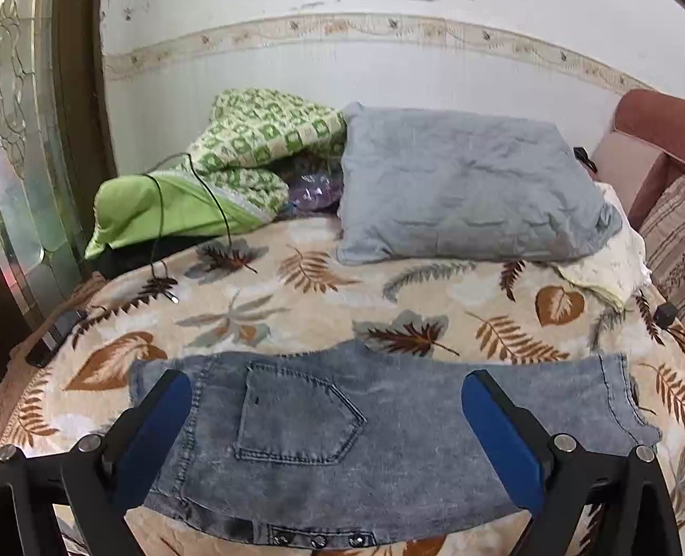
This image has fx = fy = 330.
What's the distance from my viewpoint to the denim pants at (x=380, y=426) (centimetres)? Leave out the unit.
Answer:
33.1
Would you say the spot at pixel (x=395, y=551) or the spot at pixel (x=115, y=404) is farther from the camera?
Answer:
spot at pixel (x=115, y=404)
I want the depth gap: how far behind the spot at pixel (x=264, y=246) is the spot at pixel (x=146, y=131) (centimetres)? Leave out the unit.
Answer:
30.1
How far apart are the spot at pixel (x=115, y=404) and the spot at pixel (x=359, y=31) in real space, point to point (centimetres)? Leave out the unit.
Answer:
110.0
